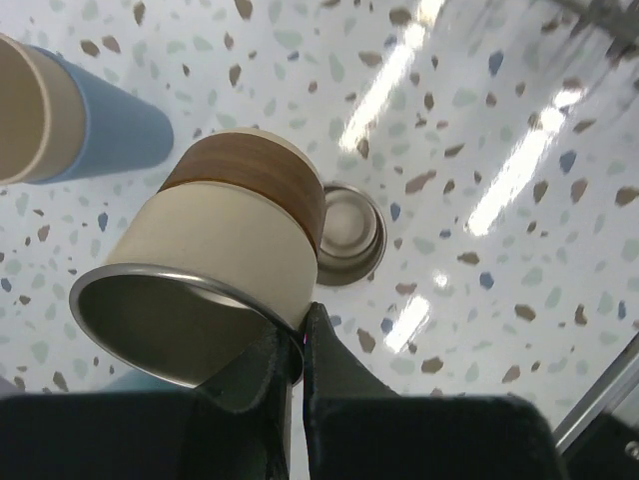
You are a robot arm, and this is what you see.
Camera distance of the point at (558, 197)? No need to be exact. 13 inches.
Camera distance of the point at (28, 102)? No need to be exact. 11 inches.
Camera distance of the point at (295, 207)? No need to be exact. 5 inches.
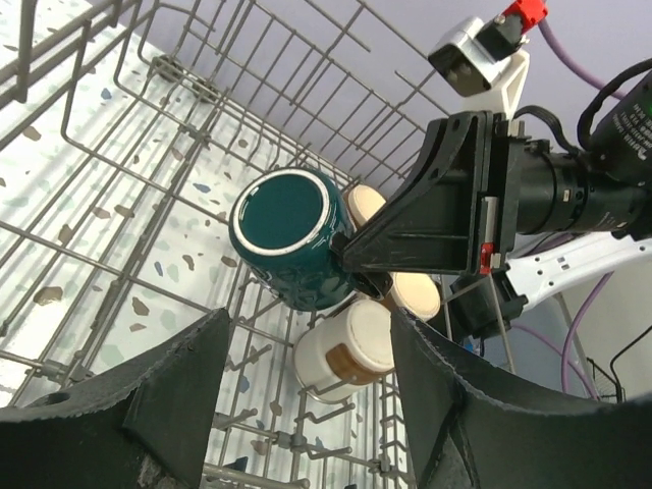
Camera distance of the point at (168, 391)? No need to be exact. 4 inches.
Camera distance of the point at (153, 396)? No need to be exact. 3 inches.
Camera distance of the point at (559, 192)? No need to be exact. 10 inches.
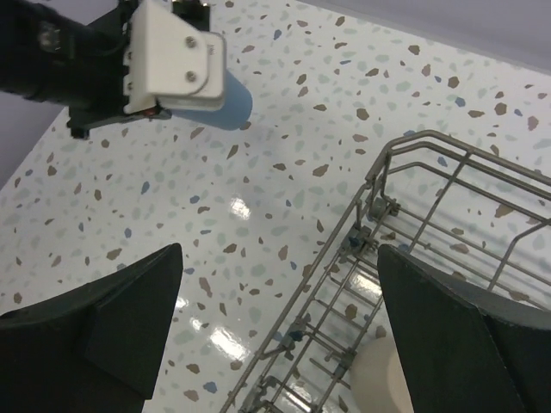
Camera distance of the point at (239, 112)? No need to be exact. 16 inches.
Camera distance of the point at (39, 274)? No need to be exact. 20 inches.
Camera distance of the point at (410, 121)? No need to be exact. 18 inches.
